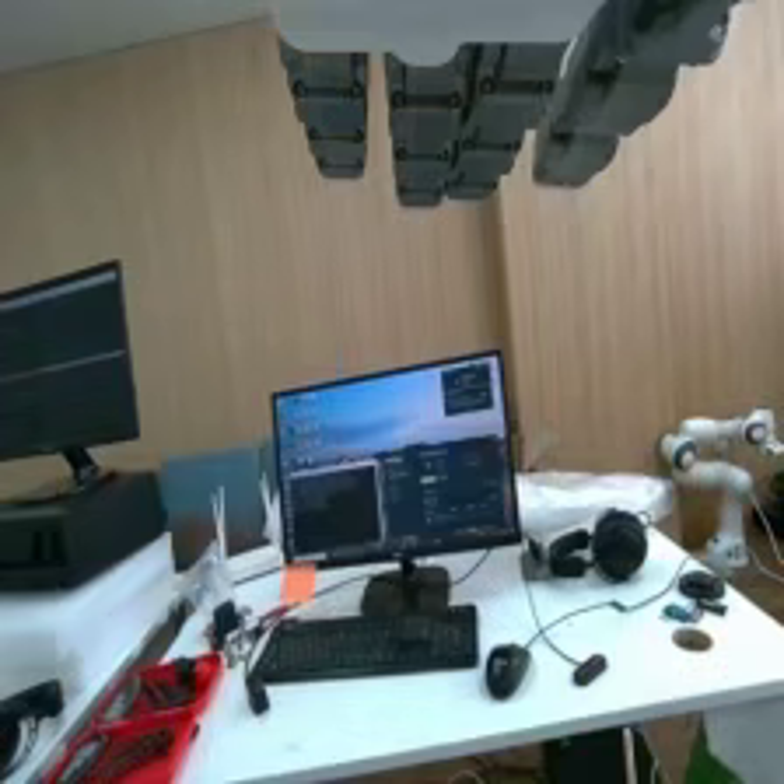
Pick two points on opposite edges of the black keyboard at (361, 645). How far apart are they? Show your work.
Real span ≈ 44.4 cm
Endpoints: (262, 654), (478, 636)
Span in the image = √((478 − 262)² + (654 − 636)²) = 217 px
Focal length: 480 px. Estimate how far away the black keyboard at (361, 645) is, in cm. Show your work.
Distance = focal length × real span / span in the image = 480 × 44.4 / 217 = 98.2 cm
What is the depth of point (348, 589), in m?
1.197
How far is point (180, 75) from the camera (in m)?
2.737
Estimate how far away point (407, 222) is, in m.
2.762
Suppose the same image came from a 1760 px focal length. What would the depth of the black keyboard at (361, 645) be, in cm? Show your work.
Distance = focal length × real span / span in the image = 1760 × 44.4 / 217 = 360.1 cm
